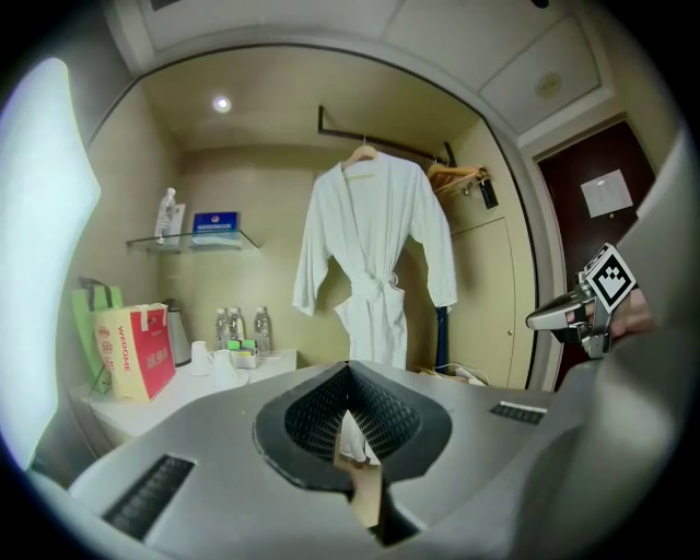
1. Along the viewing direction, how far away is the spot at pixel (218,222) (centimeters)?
Depth: 64.4 cm.
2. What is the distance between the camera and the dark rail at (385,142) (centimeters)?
Estimated at 66.0 cm.
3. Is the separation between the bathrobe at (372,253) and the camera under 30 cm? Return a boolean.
False
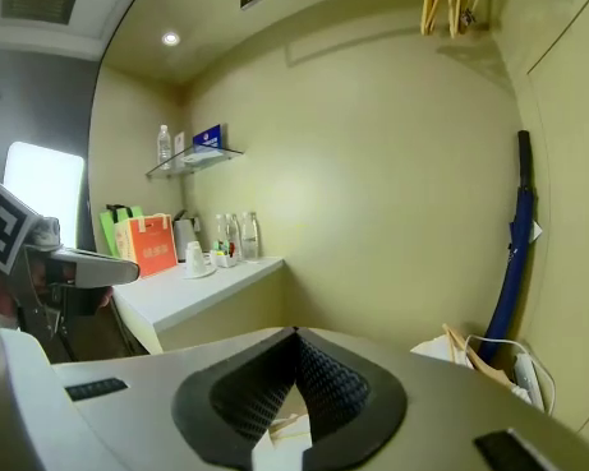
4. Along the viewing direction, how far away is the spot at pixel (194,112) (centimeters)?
Depth: 100.3 cm.
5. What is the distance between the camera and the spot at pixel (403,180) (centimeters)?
Estimated at 55.7 cm.
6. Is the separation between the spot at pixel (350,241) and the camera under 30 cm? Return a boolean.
False
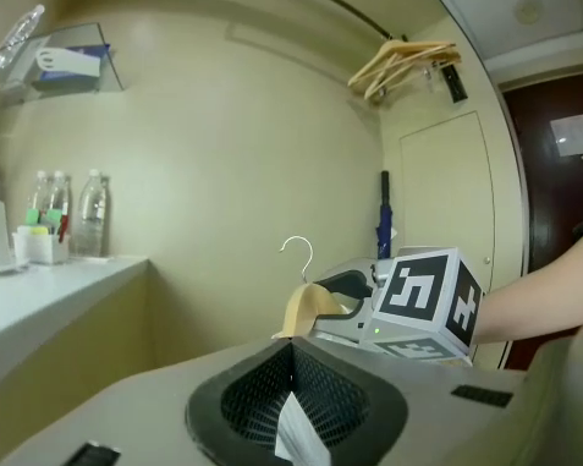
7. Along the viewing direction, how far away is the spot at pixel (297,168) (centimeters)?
Depth: 62.7 cm.
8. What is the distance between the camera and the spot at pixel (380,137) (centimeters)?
Estimated at 85.5 cm.
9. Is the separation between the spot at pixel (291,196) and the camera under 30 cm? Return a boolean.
False
